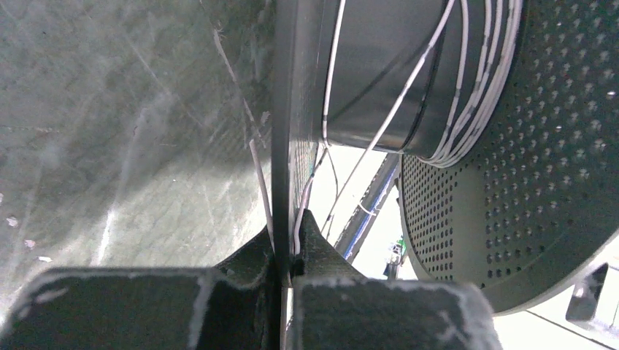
How much distance separates the camera from the point at 29,168 (millimeters)? No need to be exact. Digits only.
101

Find out if the point at 27,80 is farther than 40 millimeters from the camera
Yep.

I'm trying to figure out if the point at 385,202 or the point at 208,18 is closer to the camera. Which?
point at 208,18

Between the point at 385,202 and the point at 34,36, what's the distance (millimeters)? No need to be exact. Digits only.
535

What depth would a depth sensor at the camera report for the point at 104,20 (millimeters)? No need to be exact. Digits only.
104

